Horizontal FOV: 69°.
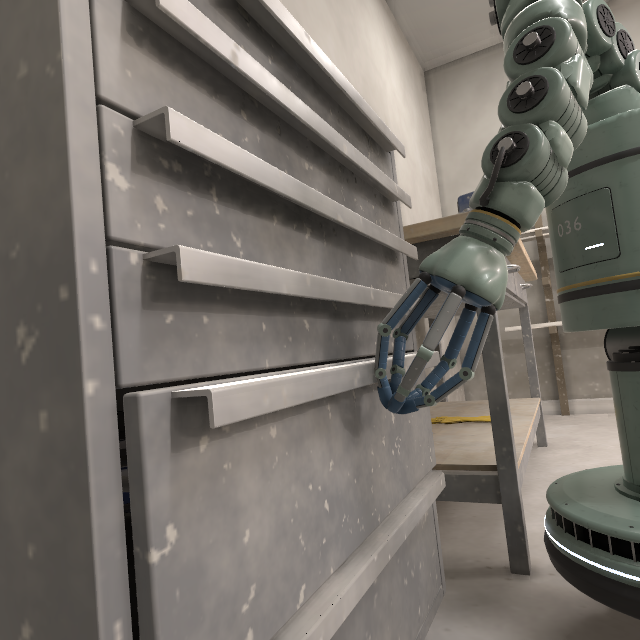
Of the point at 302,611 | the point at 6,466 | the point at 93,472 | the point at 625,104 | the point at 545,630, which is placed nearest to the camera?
the point at 93,472

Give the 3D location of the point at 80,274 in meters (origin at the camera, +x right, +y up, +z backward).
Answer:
(-0.139, 0.026, -0.269)

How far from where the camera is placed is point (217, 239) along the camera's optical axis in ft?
1.259

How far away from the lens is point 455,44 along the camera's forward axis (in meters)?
3.343

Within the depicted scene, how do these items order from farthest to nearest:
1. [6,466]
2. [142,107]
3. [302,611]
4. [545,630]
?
1. [545,630]
2. [302,611]
3. [142,107]
4. [6,466]

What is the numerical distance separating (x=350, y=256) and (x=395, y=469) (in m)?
0.299

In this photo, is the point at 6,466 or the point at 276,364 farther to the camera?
the point at 276,364

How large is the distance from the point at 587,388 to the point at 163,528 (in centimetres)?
338.4

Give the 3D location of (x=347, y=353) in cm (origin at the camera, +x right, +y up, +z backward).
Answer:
(3.5, -4.2, -58.3)

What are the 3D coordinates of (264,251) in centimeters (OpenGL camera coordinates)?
(-5.3, 6.6, -44.4)

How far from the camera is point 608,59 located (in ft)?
2.559

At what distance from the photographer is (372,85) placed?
7.838ft

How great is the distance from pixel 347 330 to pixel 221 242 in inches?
9.78

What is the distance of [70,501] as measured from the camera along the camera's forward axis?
0.868 feet

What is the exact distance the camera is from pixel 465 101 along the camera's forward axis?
11.426 feet

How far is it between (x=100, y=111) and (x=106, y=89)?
1.8cm

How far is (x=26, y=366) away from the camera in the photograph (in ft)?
0.941

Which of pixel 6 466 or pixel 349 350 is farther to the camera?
pixel 349 350

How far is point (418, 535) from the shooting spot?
2.403 ft

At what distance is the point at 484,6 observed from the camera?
2.991 m

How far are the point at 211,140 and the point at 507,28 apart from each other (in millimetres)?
405

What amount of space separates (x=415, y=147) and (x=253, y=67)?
2897 mm
